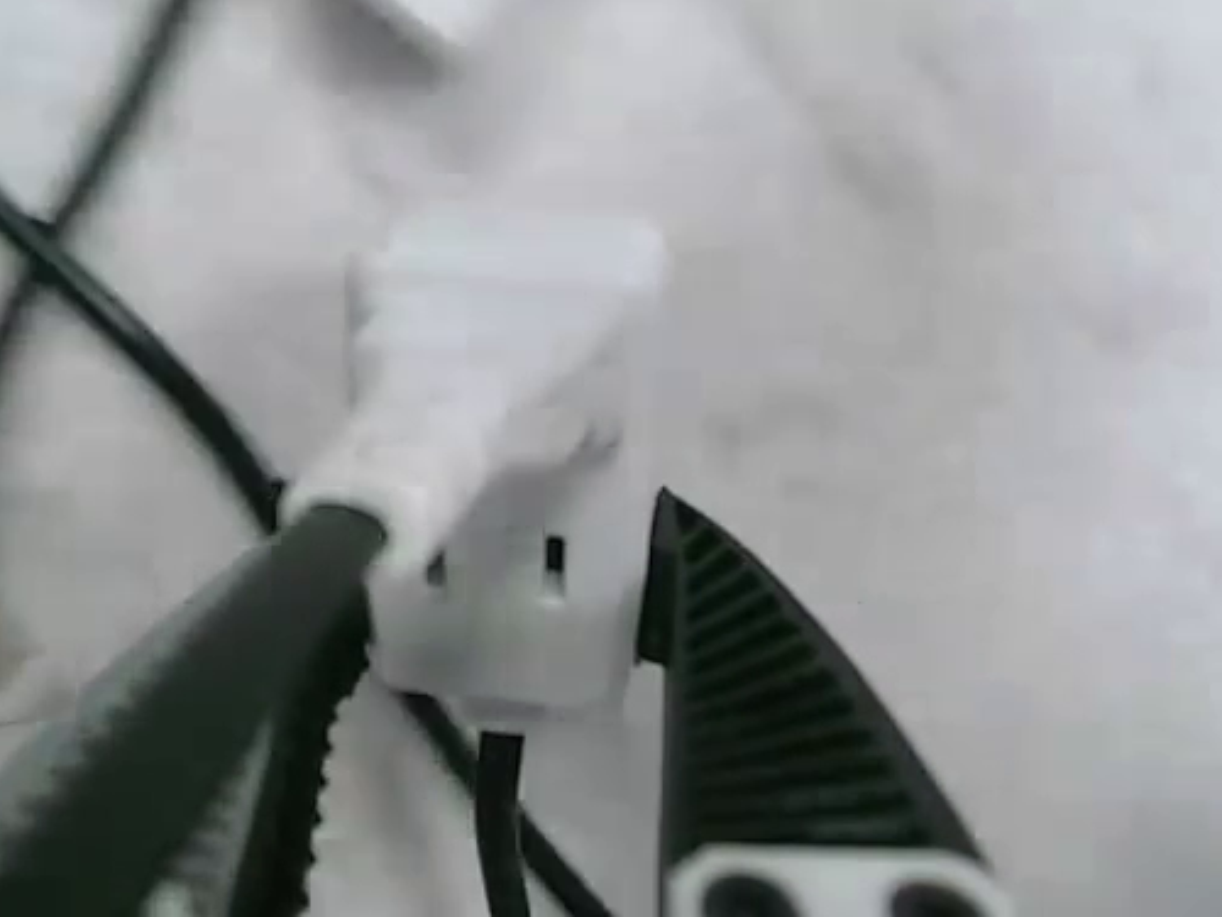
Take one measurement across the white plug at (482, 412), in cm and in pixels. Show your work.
Real size ≈ 5.5 cm
Endpoints: (445, 697), (508, 215)
Size in the image = √((508 - 445)² + (697 - 215)²) = 486 px
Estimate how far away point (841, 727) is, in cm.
9.0
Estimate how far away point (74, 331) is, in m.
0.17
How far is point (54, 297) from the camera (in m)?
0.17
